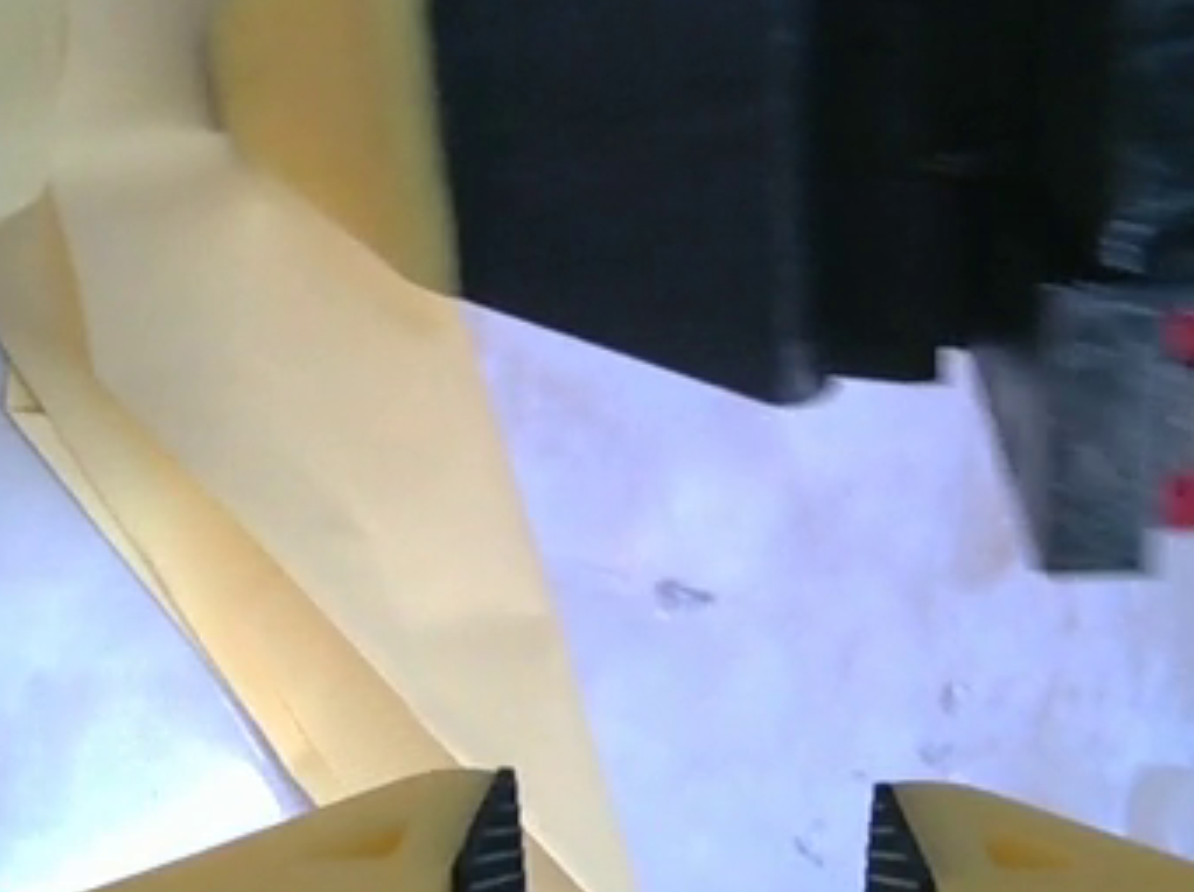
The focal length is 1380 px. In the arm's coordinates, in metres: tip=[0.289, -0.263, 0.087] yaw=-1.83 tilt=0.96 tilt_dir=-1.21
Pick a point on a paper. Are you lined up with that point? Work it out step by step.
Paper: pixel (152, 12)
Spot straight below the gripper: (152, 684)
Gap right in the picture ≈ -0.003 m
Gap up in the picture ≈ 0.071 m
Picture right, in the arm's axes = (cos(yaw), sin(yaw)) = (cos(-1.83), sin(-1.83)) = (-0.256, -0.967)
Picture up, in the arm's axes = (-sin(yaw), cos(yaw)) = (0.967, -0.256)
Move = gap right × picture right + gap up × picture up = -0.003 × (-0.256, -0.967) + 0.071 × (0.967, -0.256) = (0.069, -0.015) m
New position = tip + move = (0.289, -0.263) + (0.069, -0.015) = (0.358, -0.278) m
Length of the move = √(0.069² + (-0.015)²) = 0.071 m
Lined up (within 0.02 m)? 0.071 ≥ 0.02, so no
